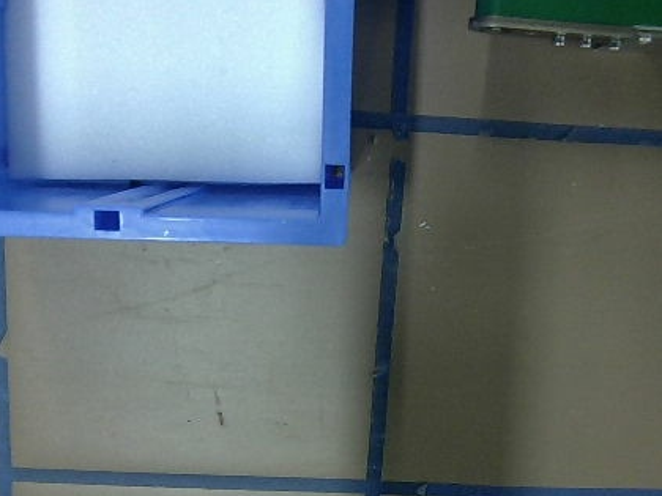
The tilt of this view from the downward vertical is 8 deg.
